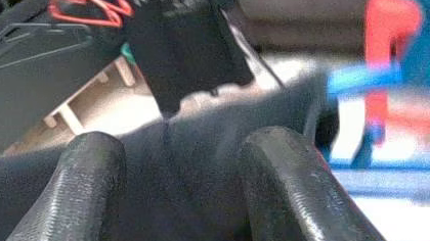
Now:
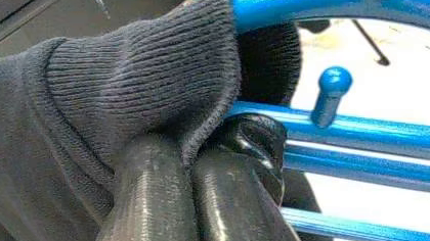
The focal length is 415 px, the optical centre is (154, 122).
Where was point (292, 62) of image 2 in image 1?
moved
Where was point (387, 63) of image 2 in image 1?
hidden
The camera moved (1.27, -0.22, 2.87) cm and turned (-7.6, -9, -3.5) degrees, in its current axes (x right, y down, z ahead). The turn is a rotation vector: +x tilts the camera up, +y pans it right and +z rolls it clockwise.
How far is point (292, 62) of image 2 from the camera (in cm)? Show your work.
Match in image 1: it moved, so can't triangulate
Depth: about 9.5 cm
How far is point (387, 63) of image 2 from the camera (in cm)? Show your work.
Match in image 1: hidden, so can't triangulate
Depth: about 121.8 cm
